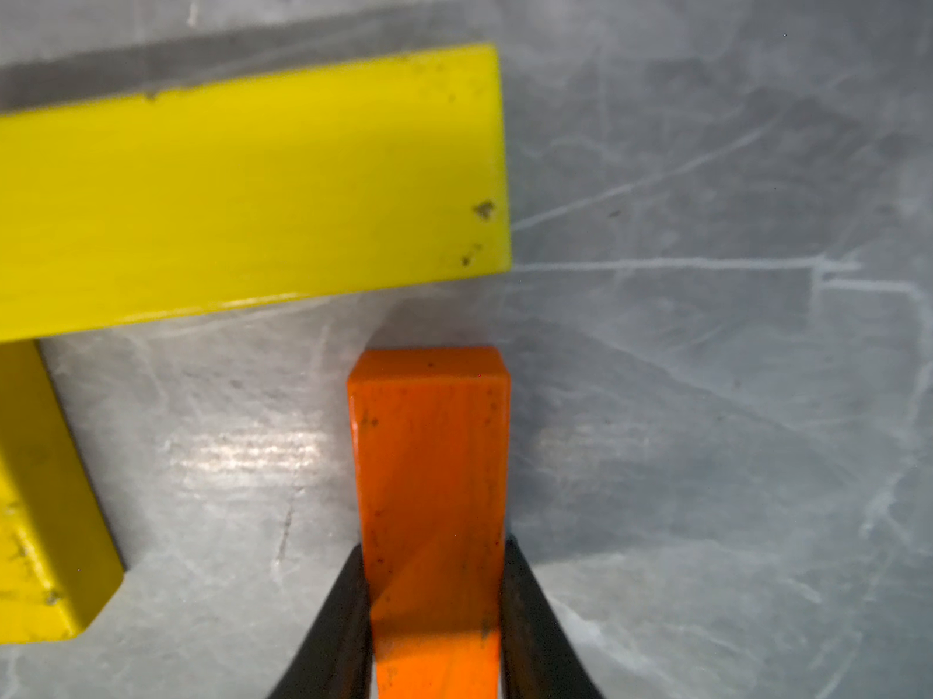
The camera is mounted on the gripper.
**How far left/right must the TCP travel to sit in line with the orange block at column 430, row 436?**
Left by 0.2 cm.

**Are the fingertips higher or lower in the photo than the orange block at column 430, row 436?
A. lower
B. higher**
A

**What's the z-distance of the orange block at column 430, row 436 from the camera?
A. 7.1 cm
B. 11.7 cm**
A

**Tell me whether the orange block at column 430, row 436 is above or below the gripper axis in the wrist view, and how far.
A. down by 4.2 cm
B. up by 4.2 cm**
B

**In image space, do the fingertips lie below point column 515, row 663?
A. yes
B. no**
B

